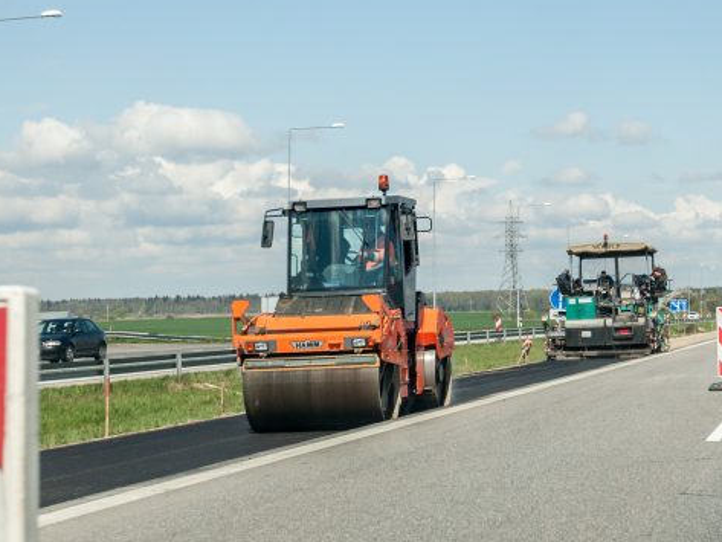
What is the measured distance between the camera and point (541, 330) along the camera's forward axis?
235 ft

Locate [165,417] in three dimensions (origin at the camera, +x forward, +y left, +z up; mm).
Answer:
(21777, 2947, -2215)

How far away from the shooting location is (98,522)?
30.3 ft

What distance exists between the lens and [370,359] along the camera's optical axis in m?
16.5

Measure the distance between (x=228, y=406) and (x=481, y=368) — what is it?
1428 cm

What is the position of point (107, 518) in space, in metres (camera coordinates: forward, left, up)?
(9.42, 1.64, -1.61)

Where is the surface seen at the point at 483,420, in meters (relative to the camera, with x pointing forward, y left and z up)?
(16.41, -1.43, -1.75)

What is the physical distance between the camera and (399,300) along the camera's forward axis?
18.4 m

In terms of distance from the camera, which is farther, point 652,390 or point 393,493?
point 652,390

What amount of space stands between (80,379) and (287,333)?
13.3m

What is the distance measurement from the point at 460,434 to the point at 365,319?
2.57m

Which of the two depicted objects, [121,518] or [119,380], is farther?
[119,380]

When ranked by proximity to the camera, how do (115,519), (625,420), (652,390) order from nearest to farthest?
(115,519) < (625,420) < (652,390)

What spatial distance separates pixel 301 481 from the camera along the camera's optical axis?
1092cm

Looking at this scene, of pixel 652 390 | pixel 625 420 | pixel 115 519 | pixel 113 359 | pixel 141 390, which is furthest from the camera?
pixel 113 359

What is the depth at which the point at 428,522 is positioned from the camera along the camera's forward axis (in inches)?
340

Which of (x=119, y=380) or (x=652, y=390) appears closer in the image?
(x=652, y=390)

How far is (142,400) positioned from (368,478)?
1584cm

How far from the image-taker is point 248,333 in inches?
664

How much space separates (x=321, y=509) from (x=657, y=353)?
120ft

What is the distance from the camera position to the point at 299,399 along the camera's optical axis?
1672 centimetres

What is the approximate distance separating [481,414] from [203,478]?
6.61m

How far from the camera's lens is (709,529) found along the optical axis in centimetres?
825
